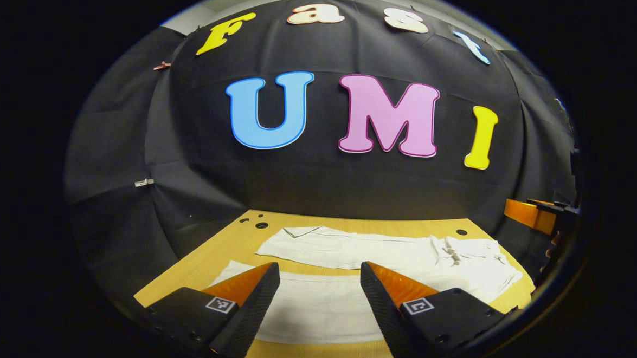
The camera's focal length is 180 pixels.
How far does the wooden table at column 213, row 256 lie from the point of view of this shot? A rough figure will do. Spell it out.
Forty-one centimetres.

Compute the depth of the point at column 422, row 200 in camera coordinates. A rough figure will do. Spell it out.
Sixty centimetres.

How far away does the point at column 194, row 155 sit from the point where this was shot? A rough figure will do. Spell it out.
Sixty-five centimetres.

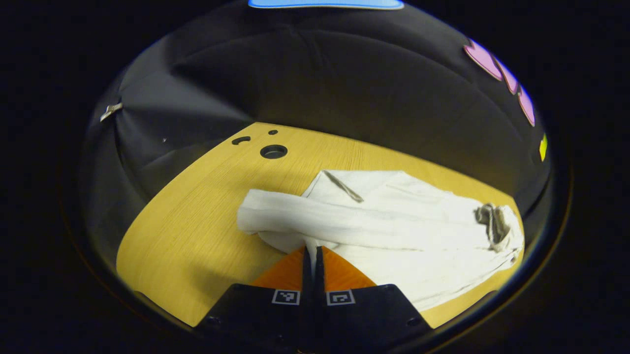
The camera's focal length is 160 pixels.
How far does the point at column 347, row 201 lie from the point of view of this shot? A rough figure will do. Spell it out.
Nineteen centimetres.

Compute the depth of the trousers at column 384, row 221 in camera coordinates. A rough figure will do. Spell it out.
Sixteen centimetres.

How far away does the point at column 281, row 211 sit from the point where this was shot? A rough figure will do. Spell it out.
Sixteen centimetres.

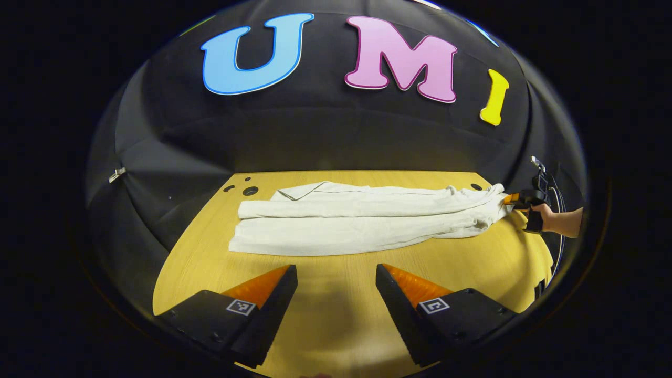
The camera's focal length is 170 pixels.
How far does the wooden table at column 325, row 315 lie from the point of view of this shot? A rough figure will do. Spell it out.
Eighteen centimetres.

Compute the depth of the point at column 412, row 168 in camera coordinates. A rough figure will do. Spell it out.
Fifty-seven centimetres.

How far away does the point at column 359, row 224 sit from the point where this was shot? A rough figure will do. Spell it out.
Thirty-six centimetres.

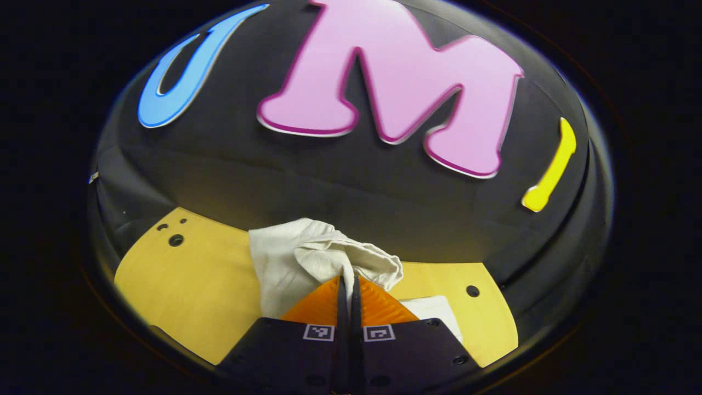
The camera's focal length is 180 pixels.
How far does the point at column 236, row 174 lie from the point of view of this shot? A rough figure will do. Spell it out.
Twenty-three centimetres.

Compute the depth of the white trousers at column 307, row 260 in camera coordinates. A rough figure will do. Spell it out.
Fourteen centimetres.

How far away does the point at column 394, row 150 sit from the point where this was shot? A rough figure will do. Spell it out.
Nineteen centimetres.

